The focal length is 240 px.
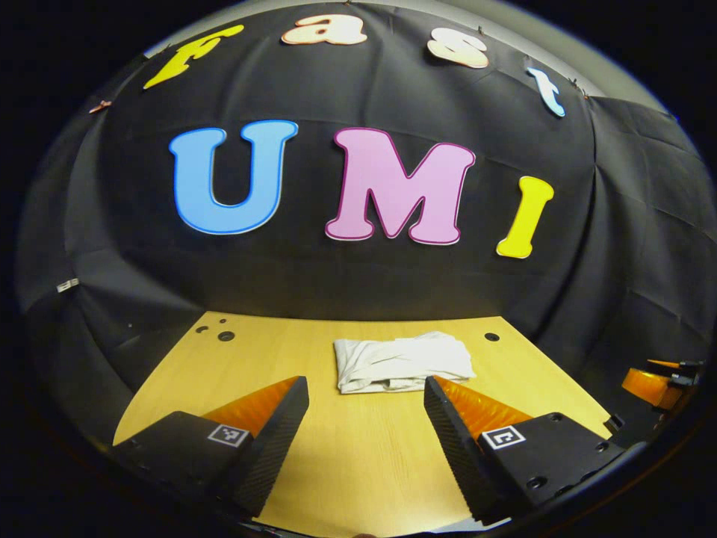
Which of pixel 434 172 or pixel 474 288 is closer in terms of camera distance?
pixel 434 172

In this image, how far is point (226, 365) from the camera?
19.52 inches

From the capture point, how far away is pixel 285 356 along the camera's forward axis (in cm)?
57.0

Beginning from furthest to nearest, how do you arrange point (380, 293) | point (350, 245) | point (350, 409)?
1. point (380, 293)
2. point (350, 245)
3. point (350, 409)

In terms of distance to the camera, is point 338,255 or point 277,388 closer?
point 277,388

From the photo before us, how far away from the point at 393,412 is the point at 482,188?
0.64 meters

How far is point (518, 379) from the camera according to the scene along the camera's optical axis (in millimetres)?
487

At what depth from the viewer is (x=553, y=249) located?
0.63m

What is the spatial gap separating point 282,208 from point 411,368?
520 millimetres

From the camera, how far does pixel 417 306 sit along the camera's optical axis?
0.72 meters

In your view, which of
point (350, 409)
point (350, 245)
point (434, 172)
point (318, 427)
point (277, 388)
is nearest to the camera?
point (277, 388)

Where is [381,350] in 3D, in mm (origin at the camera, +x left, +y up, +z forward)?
(-56, -234, 568)

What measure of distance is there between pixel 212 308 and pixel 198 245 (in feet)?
0.91

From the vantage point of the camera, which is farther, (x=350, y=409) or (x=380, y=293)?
(x=380, y=293)

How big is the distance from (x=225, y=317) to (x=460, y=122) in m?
0.95

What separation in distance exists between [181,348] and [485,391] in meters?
0.83

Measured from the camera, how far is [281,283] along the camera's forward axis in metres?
0.65

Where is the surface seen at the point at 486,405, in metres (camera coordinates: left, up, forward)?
(-0.070, -0.086, 0.098)

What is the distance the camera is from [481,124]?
428 millimetres

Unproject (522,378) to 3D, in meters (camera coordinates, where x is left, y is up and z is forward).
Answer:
(-0.455, -0.348, 0.486)

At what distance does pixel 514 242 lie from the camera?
615 millimetres

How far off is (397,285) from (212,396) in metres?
0.59

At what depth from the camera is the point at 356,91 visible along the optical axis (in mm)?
396
